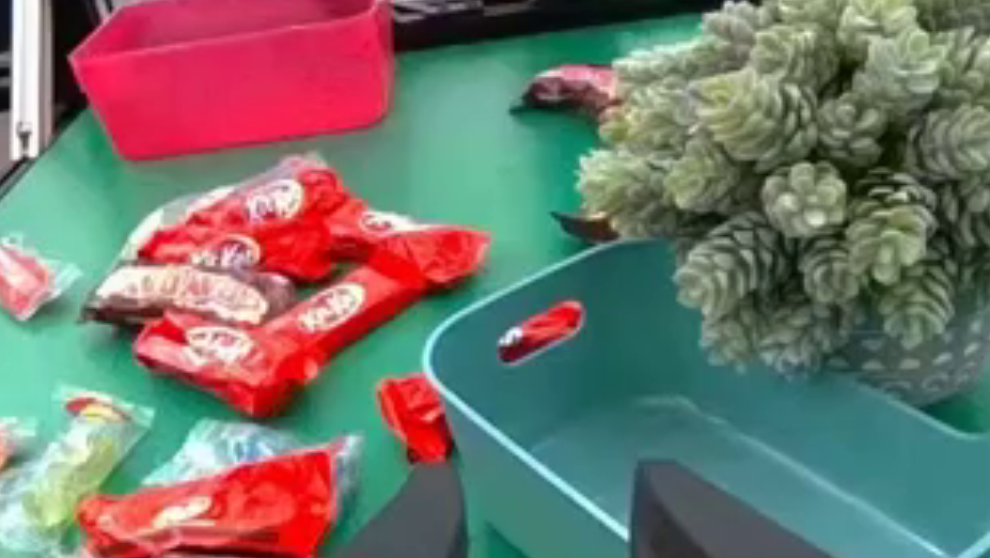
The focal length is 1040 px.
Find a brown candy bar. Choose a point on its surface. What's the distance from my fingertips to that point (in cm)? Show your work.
Where the fingertips would meet: pixel (544, 524), depth ≈ 10.9 cm
Brown candy bar: pixel (142, 290), depth ≈ 44.7 cm
Forward = object depth - fingertip depth = 44.7 - 10.9 = 33.8 cm
Right of the fingertips ≈ -14.0 cm
Down from the fingertips ≈ -4.3 cm
Total distance = sqrt(forward^2 + right^2 + down^2) = sqrt(33.8^2 + (-14.0)^2 + (-4.3)^2) = 36.8 cm
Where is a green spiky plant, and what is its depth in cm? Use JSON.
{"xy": [869, 155], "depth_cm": 26.3}
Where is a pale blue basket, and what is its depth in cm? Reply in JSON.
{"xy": [905, 492], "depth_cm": 28.5}
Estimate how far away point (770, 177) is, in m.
0.268
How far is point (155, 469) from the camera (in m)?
0.368
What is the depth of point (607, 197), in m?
0.294
